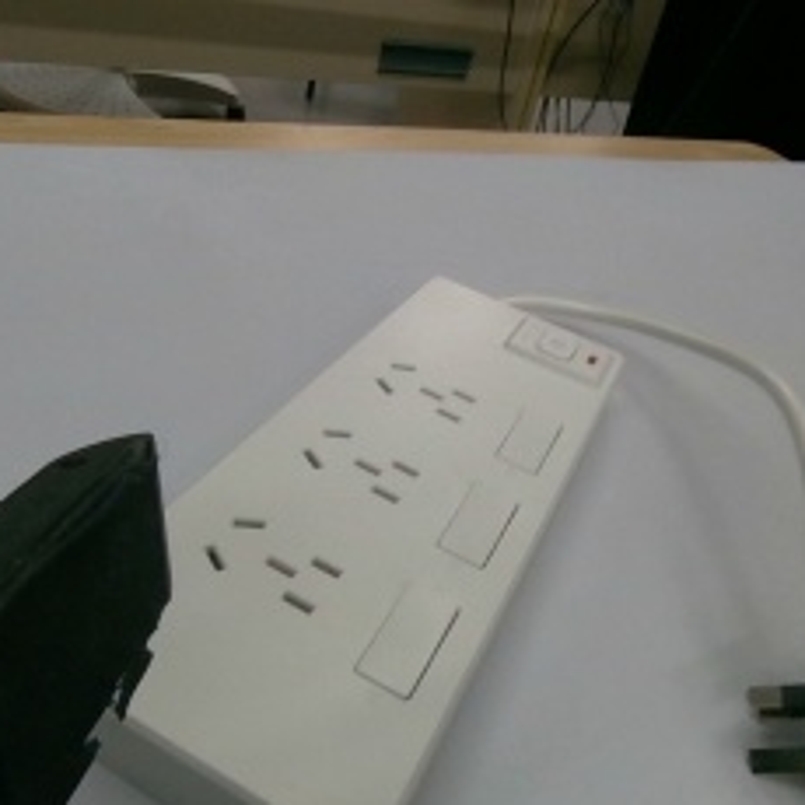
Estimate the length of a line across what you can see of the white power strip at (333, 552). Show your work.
Actual size: about 8.5 cm
Opposite edges: (197, 484), (491, 631)
Size in the image = sqrt((491 - 197)^2 + (631 - 484)^2) = 329 px
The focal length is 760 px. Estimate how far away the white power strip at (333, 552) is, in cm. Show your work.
Depth = focal length * actual size / size in the image = 760 * 8.5 / 329 = 19.6 cm
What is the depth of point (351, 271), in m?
0.35
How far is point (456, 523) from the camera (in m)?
0.21
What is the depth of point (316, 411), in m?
0.23
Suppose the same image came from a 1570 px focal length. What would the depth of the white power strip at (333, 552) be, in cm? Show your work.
Depth = focal length * actual size / size in the image = 1570 * 8.5 / 329 = 40.6 cm
